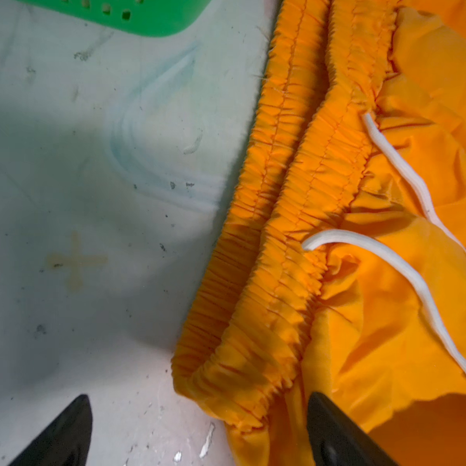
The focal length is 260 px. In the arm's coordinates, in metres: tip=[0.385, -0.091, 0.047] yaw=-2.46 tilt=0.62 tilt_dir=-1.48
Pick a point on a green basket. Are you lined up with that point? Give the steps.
Green basket: at (155, 18)
Where the gripper would land if it went straight down: (181, 384)
Gap right in the image ≈ -0.011 m
Gap up in the image ≈ 0.149 m
Image right, in the arm's axes = (cos(yaw), sin(yaw)) = (cos(-2.46), sin(-2.46)) = (-0.777, -0.630)
Image up, in the arm's axes = (-sin(yaw), cos(yaw)) = (0.630, -0.777)
Move = gap right × image right + gap up × image up = -0.011 × (-0.777, -0.630) + 0.149 × (0.630, -0.777) = (0.102, -0.109) m
Goal = tip + move = (0.385, -0.091) + (0.102, -0.109) = (0.487, -0.200) m
Length of the move = √(0.102² + (-0.109)²) = 0.149 m
Lined up (within 0.02 m)? 0.149 ≥ 0.02, so no
